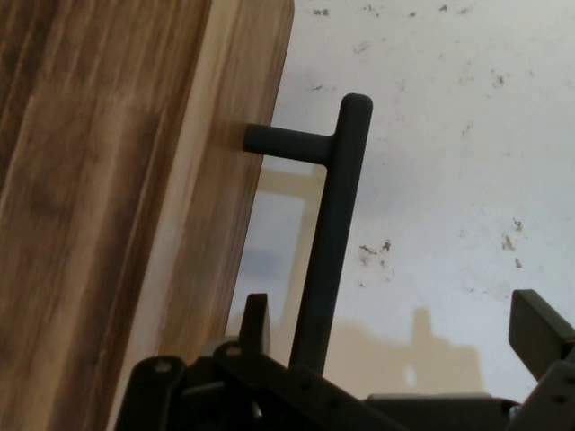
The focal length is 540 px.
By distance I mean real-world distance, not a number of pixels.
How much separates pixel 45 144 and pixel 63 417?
0.288 ft

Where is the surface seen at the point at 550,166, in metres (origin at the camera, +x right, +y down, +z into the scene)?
(0.144, -0.027, 0.302)

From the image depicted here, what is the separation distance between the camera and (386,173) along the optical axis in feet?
1.026

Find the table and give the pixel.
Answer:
(449, 179)

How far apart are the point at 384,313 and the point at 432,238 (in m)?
0.050

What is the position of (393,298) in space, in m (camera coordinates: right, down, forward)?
(0.058, 0.046, 0.298)

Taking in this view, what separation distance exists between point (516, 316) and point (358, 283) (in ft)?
0.449

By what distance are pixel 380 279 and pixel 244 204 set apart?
86 mm

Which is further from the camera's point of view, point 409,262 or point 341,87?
point 341,87

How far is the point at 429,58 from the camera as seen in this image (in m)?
0.324

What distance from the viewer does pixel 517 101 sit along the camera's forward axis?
0.312 metres

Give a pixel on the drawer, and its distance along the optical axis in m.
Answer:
[201, 225], 0.211 m

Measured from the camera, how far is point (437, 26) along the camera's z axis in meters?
0.327

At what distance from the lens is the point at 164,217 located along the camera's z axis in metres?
0.185

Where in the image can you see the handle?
[328,242]

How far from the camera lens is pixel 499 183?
303mm

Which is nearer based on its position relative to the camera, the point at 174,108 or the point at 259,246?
the point at 174,108

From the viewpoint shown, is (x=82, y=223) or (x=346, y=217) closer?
(x=82, y=223)

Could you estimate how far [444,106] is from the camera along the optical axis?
0.317 m

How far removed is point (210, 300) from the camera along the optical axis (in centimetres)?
24.9
